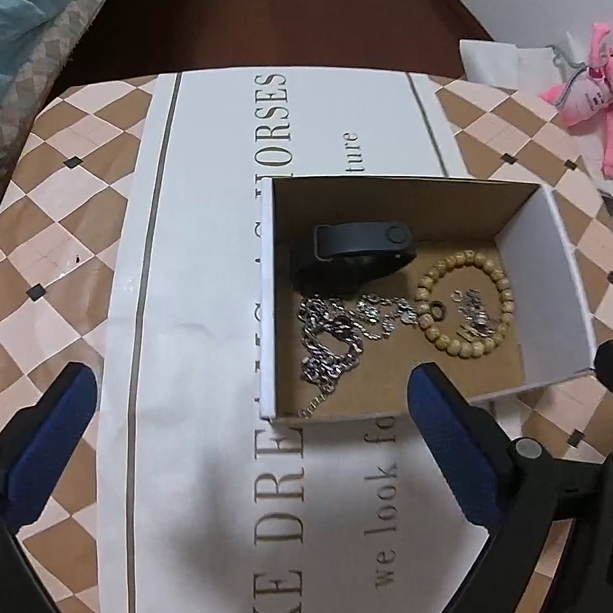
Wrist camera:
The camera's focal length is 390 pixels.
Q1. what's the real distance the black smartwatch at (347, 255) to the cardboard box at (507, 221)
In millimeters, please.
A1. Roughly 131mm.

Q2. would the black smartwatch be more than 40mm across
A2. Yes.

